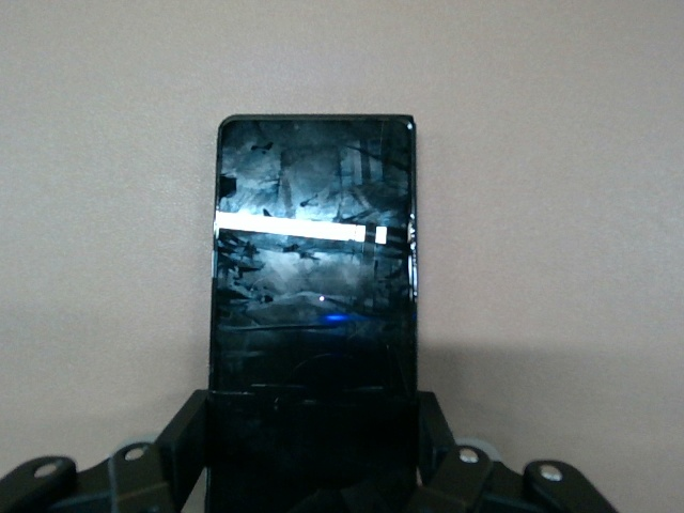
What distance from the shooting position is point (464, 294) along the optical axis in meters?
0.155

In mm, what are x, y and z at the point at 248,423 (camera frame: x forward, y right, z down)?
(137, -32, 55)

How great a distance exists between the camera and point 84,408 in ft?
0.496

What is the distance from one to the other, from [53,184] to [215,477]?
0.123 meters

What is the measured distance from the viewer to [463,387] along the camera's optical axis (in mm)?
152

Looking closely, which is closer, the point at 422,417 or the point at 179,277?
the point at 422,417

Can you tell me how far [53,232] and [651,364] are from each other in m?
0.230

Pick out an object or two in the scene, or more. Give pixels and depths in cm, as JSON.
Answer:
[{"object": "slab phone", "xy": [313, 268], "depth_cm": 14.0}]

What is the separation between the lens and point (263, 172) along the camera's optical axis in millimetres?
143

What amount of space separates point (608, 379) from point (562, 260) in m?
0.048

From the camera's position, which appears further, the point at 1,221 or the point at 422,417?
the point at 1,221

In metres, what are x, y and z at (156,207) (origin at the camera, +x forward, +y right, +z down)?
(0.156, -0.071, -0.019)

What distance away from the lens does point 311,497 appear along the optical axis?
133 mm

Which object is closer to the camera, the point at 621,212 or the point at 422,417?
the point at 422,417

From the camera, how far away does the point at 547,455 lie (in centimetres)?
15.1

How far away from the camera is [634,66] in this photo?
0.527 ft

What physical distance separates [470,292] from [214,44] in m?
0.137

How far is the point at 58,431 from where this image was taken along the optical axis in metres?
0.151
